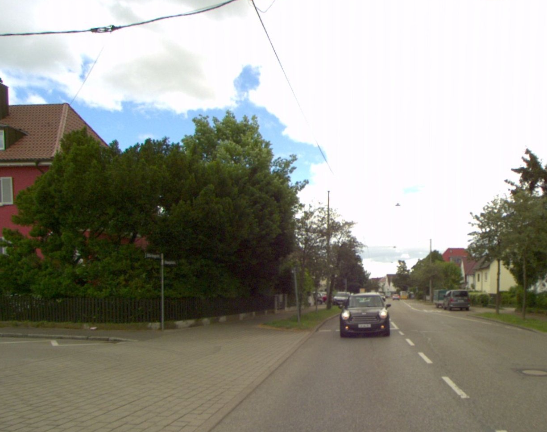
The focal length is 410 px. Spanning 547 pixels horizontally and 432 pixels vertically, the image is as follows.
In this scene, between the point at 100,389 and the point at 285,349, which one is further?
the point at 285,349

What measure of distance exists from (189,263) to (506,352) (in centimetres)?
1170

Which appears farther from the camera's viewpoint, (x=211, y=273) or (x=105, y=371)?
(x=211, y=273)

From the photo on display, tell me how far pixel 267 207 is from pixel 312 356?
9270mm

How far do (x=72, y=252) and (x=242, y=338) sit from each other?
6409 millimetres

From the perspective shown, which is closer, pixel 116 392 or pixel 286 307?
pixel 116 392

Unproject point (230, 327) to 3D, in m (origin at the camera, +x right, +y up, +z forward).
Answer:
(-1.70, -4.70, 17.27)

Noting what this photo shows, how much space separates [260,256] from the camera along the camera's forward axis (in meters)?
19.4

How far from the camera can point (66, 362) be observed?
9896mm

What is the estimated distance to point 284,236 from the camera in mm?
20337

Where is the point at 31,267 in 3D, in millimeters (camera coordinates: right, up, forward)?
(-8080, -1973, 15922)

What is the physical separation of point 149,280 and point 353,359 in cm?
965

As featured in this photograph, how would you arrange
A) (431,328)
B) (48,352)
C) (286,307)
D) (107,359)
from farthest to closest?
(286,307) → (431,328) → (48,352) → (107,359)

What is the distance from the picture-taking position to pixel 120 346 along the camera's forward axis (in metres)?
12.5

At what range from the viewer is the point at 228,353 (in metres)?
11.1

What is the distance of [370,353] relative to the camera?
32.2ft

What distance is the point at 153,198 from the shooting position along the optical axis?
585 inches

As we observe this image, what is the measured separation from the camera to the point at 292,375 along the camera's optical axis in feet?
26.7

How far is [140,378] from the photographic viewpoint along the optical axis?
8.20 m

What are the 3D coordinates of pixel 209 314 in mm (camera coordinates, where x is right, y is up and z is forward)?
(-2560, -4180, 17473)

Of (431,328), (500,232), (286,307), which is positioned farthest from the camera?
(286,307)

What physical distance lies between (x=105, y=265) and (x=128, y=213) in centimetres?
198

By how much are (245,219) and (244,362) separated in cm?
798
